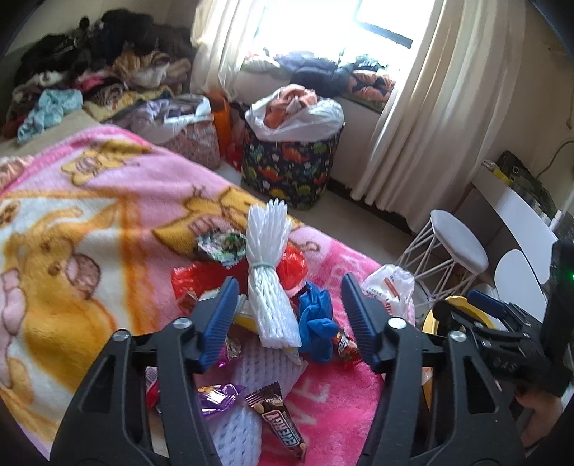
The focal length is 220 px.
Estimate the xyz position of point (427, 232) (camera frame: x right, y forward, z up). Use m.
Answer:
(0.612, 0.826, -0.016)

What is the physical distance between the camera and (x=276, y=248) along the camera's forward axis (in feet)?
0.672

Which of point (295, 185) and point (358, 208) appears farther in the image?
point (358, 208)

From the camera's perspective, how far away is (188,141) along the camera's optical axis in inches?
41.94

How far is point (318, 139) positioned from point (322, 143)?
0.040m

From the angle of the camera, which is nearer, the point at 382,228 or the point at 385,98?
the point at 385,98

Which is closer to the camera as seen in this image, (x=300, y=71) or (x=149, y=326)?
(x=149, y=326)

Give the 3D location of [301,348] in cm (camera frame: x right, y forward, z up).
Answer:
(1.3, 17.5, -10.7)

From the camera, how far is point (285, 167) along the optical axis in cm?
108.2

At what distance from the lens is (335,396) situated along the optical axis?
0.170 m

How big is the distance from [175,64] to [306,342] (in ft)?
5.699

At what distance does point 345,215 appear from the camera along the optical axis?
134.9cm

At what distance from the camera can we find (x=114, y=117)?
91.4 cm

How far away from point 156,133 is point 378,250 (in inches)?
53.93

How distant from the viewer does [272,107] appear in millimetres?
980

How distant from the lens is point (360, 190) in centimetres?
126.1

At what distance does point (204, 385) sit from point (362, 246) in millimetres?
1156

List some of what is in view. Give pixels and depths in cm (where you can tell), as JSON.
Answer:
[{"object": "pink blanket", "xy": [90, 215]}, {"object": "blue glove", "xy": [316, 323], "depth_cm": 17.0}, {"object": "white desk", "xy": [520, 215]}, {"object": "purple wrapper", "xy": [219, 394], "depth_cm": 11.5}, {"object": "brown bar wrapper", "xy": [276, 419]}, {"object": "red wrapper", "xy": [294, 262], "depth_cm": 23.0}]
